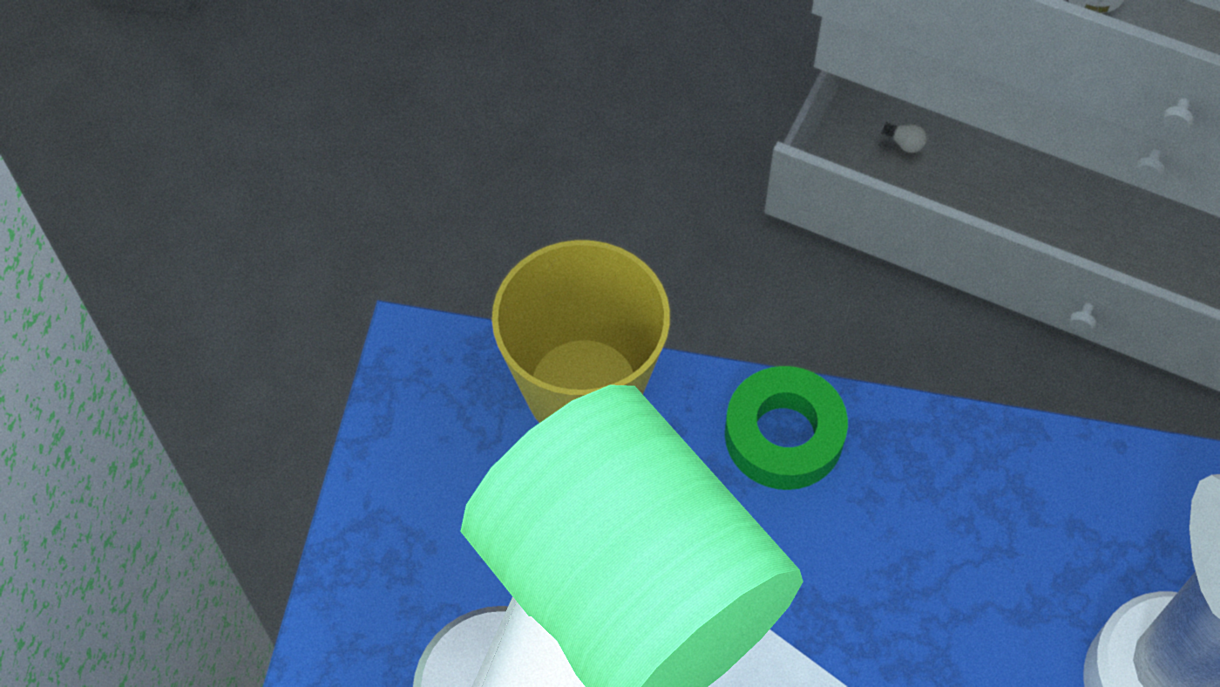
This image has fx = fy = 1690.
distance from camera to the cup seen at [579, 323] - 35.7 inches
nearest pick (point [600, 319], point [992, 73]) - point [600, 319]
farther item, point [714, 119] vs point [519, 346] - point [714, 119]
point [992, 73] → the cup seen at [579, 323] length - 36.5 inches
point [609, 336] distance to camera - 35.9 inches
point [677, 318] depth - 75.3 inches
